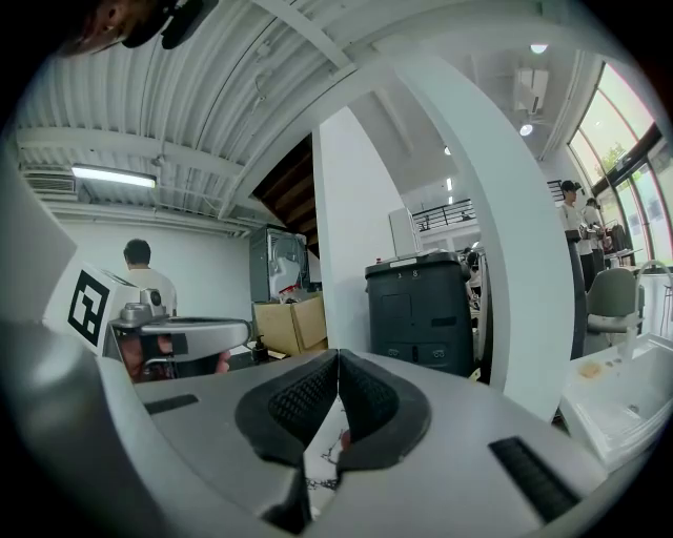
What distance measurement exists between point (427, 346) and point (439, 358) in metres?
0.086

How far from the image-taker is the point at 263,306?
1.015 meters

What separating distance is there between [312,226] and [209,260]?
2.235 meters

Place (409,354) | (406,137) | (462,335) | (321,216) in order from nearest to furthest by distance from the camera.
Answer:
(462,335) < (409,354) < (321,216) < (406,137)

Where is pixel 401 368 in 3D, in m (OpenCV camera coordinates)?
(0.034, 0.054, 0.076)

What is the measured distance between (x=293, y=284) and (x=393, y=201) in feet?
7.153

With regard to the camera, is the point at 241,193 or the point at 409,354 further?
the point at 241,193

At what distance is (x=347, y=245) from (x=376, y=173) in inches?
67.03

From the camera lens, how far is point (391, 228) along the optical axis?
6.793 feet

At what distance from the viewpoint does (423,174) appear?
457.1 cm

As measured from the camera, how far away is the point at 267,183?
2022 millimetres

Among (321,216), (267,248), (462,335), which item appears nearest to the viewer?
(462,335)

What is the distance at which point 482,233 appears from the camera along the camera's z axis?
480 millimetres

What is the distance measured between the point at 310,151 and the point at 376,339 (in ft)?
6.238

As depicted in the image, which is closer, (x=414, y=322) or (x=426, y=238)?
(x=414, y=322)

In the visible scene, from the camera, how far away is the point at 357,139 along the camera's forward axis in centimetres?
180.9

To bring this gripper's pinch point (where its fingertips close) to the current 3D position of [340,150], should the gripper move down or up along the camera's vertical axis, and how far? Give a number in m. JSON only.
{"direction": "up", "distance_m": 1.205}

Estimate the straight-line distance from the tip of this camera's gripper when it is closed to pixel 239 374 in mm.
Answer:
62

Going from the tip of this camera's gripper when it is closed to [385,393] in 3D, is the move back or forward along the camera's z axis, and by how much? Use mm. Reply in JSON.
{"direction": "back", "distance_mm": 46}

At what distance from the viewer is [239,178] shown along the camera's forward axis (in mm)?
1603

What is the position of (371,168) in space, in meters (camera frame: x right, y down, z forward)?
(0.453, -1.426, 1.998)

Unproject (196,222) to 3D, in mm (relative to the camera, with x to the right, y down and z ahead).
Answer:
(-2550, -844, 2195)

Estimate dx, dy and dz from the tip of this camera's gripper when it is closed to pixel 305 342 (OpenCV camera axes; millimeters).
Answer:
(-183, 351, 723)

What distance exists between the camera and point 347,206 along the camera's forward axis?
1222 millimetres

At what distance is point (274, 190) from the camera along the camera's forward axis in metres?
2.043

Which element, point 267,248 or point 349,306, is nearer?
point 349,306

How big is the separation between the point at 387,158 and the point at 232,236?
4.706m
